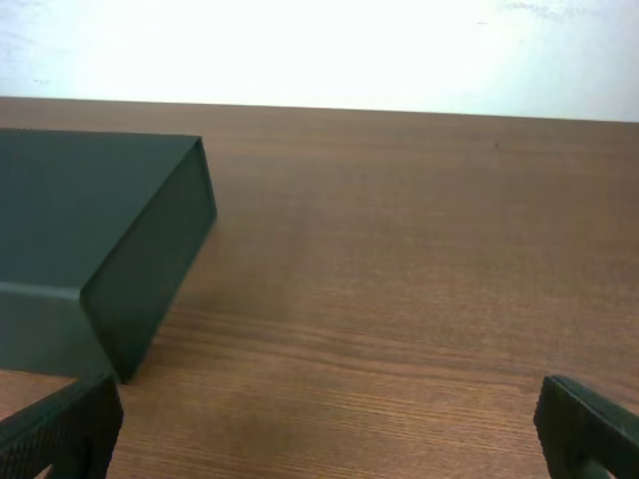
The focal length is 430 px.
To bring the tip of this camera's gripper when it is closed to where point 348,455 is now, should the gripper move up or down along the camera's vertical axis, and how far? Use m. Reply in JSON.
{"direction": "down", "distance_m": 0.084}

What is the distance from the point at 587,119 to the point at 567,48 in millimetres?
102

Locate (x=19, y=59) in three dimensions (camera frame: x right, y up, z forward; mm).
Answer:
(-442, 266, 638)

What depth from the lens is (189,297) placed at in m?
0.331

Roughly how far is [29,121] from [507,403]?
2.196 ft

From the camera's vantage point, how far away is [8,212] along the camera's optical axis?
28.1 centimetres

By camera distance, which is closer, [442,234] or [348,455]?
[348,455]

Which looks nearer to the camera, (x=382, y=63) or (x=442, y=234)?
(x=442, y=234)

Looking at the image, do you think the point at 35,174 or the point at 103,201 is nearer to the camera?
the point at 103,201

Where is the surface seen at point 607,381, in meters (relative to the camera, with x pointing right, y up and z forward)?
(0.180, -0.089, 0.264)

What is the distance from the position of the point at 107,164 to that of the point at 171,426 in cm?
19.6

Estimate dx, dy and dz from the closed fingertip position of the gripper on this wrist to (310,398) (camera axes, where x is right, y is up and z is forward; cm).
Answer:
(-0.7, -6.2, 16.7)

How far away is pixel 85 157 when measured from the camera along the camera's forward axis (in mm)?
337

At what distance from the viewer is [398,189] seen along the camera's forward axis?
44.1 centimetres

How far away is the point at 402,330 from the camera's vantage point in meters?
0.301

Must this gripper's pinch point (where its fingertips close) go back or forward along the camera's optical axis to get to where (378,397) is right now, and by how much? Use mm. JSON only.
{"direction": "forward", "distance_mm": 167}

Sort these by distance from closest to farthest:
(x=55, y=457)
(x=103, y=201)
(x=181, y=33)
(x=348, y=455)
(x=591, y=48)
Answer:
(x=55, y=457) < (x=348, y=455) < (x=103, y=201) < (x=591, y=48) < (x=181, y=33)

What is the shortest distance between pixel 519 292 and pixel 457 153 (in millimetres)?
222

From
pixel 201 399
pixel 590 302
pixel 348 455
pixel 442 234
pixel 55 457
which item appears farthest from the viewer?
pixel 442 234

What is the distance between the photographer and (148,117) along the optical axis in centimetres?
60.1

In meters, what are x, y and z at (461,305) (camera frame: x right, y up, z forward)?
(0.105, -0.049, 0.317)

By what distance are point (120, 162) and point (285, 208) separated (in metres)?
0.152

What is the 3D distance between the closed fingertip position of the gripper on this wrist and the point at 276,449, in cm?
16.8

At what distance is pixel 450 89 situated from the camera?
1.854 feet

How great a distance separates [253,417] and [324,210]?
21.2 cm

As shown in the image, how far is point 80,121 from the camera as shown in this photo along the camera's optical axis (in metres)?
0.594

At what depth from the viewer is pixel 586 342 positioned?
0.942 feet
